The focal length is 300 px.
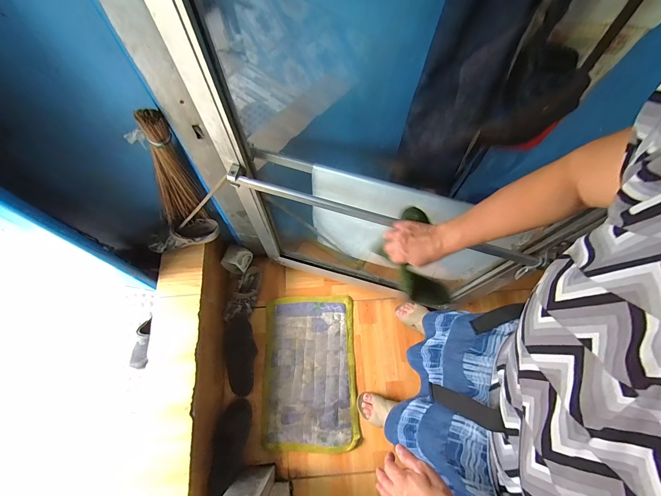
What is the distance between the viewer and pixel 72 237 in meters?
0.726

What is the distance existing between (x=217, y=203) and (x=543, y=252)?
2.909 ft

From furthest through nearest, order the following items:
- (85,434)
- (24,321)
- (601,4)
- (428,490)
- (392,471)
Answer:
(24,321) → (85,434) → (601,4) → (392,471) → (428,490)

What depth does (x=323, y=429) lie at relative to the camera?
1113 millimetres

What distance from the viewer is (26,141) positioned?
2.535ft

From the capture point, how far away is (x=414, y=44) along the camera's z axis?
65.2cm

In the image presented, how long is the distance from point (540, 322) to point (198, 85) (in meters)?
0.576

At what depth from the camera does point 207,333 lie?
3.504 feet

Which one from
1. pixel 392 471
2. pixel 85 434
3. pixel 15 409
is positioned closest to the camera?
pixel 392 471

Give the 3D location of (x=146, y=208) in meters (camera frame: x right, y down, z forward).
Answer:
(-0.658, -0.141, 1.069)

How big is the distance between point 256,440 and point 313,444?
8.15 inches

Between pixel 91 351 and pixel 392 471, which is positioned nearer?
pixel 392 471

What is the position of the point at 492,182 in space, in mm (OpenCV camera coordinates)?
(550, -222, 1014)

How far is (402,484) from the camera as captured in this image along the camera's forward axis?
0.444 m

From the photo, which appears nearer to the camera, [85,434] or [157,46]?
[157,46]

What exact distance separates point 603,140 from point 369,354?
3.520 ft

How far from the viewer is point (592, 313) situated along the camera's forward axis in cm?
22.9

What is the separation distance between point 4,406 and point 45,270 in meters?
0.561

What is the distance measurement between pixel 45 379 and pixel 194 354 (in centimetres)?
67.9

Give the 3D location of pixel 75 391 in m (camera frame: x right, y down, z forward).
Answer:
(-0.899, 0.507, 1.055)

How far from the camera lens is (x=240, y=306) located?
49.22 inches

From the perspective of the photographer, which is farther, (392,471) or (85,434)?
(85,434)

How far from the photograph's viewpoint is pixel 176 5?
0.382 metres
